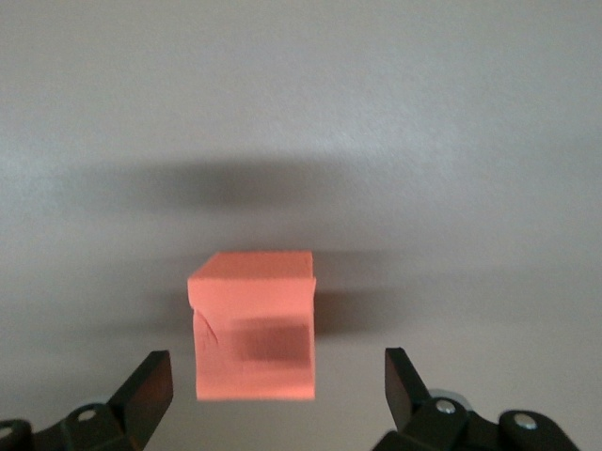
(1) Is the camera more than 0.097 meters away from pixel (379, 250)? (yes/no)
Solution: yes
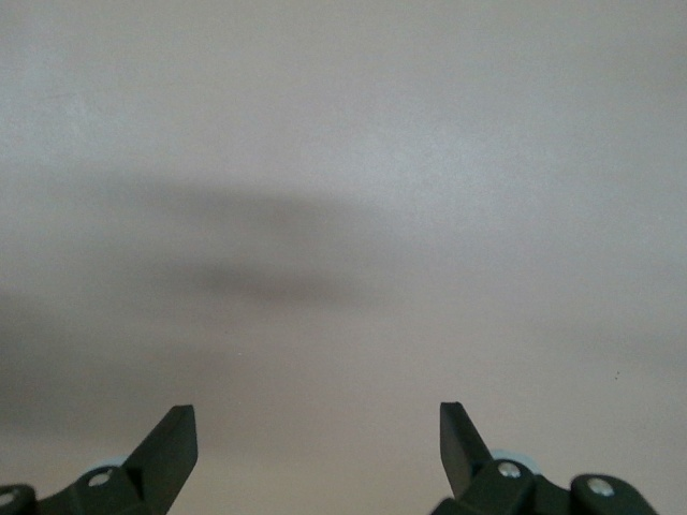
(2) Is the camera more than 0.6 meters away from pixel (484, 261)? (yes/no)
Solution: no
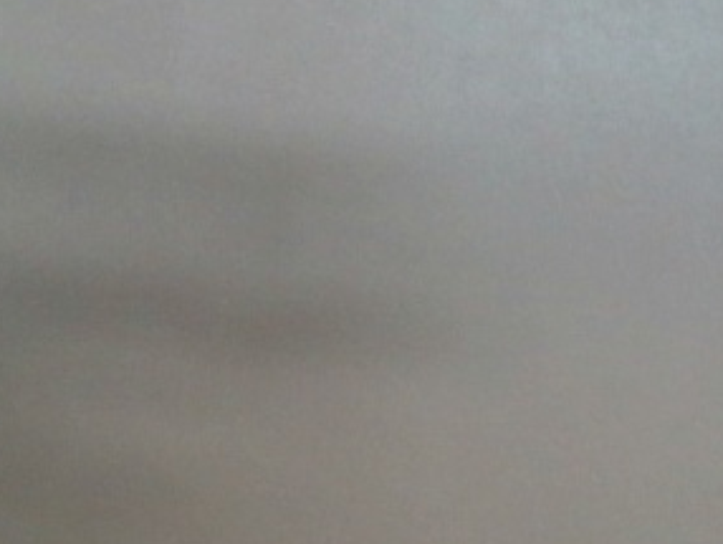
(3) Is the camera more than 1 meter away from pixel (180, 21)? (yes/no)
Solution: no
